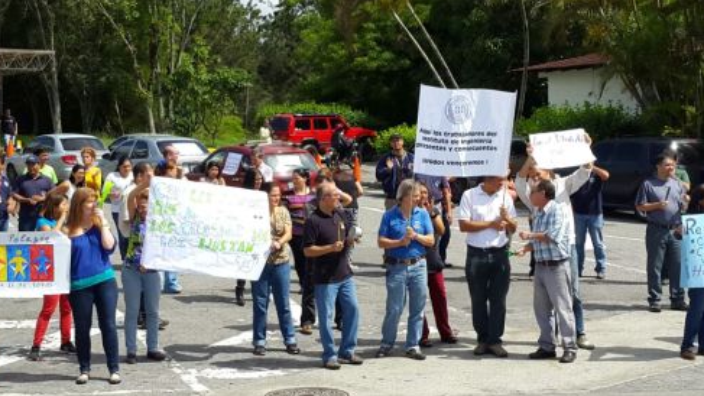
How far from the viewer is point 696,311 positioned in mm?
10221

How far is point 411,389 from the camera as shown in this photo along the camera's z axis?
927 centimetres

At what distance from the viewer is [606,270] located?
15705mm

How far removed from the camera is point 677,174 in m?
14.6

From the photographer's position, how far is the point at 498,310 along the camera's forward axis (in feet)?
34.2

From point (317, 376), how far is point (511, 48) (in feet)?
107

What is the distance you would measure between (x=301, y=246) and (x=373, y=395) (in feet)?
11.8

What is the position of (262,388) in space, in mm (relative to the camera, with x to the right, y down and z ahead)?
(-766, 1626, 9406)

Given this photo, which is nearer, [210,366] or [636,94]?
[210,366]

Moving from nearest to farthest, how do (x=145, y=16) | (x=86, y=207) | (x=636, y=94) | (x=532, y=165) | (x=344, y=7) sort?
(x=86, y=207) < (x=532, y=165) < (x=636, y=94) < (x=344, y=7) < (x=145, y=16)

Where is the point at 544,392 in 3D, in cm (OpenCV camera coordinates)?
(160, 162, 912)

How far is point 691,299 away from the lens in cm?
1023

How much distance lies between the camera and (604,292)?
46.1 feet

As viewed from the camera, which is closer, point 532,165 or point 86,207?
point 86,207

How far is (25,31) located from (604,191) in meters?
38.6

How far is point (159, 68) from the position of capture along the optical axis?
51770 millimetres

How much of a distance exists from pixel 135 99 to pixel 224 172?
41.1 m

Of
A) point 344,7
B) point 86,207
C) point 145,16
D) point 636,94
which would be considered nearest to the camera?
point 86,207

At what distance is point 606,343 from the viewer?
36.4 ft

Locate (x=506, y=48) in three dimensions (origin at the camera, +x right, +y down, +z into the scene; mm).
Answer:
(5777, -5589, 40841)

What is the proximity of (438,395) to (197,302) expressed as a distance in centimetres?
513

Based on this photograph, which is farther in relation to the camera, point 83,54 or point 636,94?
point 83,54

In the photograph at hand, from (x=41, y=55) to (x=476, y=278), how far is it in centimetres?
3592
